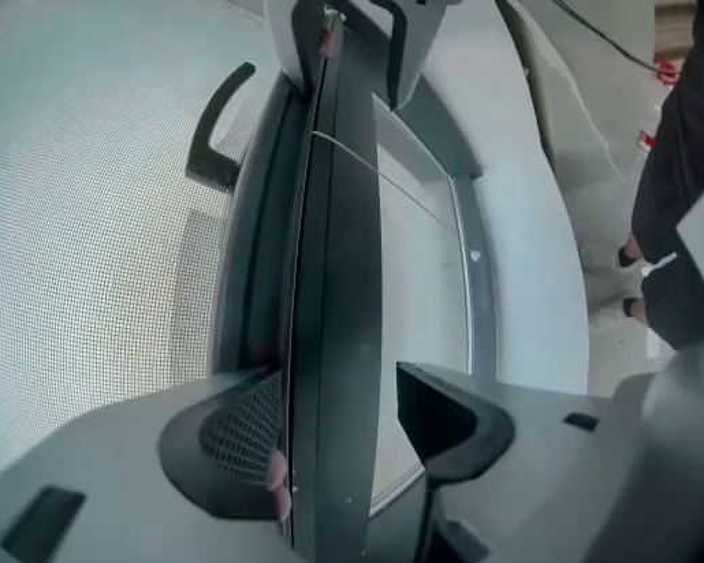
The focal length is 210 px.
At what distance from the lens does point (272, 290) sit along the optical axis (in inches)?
4.34

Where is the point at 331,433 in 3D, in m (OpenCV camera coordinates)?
(-0.012, 0.101, 0.119)

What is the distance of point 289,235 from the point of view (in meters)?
0.119

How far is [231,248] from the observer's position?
0.108 meters

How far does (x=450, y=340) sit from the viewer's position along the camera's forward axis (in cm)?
52.0

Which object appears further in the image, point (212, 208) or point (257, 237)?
point (212, 208)

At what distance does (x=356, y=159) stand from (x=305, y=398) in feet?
0.631

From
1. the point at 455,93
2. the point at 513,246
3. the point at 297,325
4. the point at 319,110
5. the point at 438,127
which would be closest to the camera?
the point at 297,325

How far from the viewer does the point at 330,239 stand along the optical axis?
13.6cm

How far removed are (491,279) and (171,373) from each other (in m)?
0.793

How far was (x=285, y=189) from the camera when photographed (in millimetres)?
123

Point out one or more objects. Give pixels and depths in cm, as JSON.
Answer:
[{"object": "bar", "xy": [338, 267], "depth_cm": 14.1}]

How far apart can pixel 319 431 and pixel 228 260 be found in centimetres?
11.7

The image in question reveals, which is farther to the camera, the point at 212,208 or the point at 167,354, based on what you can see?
the point at 212,208

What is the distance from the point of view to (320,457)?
110 millimetres

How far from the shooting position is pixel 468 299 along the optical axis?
62.8 cm

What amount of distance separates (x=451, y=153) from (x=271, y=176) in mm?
734

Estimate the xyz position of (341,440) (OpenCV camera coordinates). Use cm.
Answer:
(-0.6, 11.0, 12.4)
